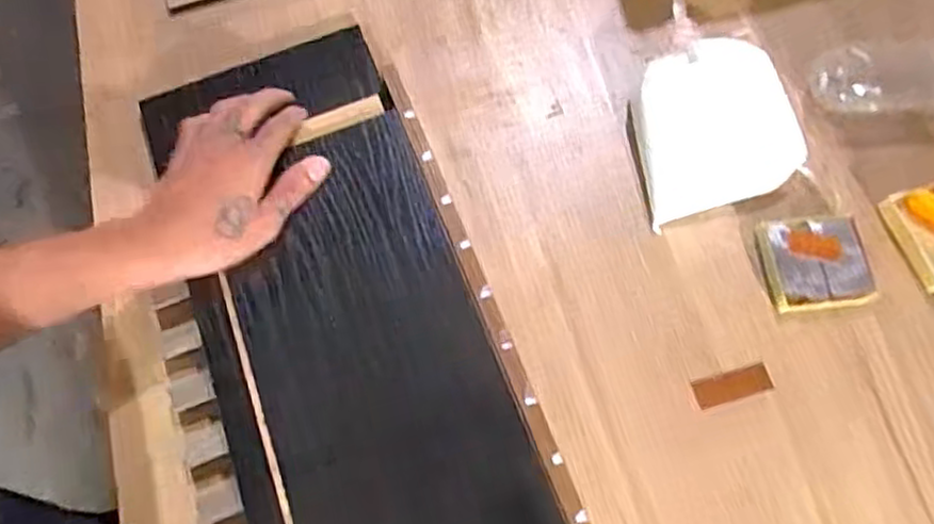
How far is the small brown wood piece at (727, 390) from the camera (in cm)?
49.4
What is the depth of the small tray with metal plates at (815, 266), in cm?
51.4
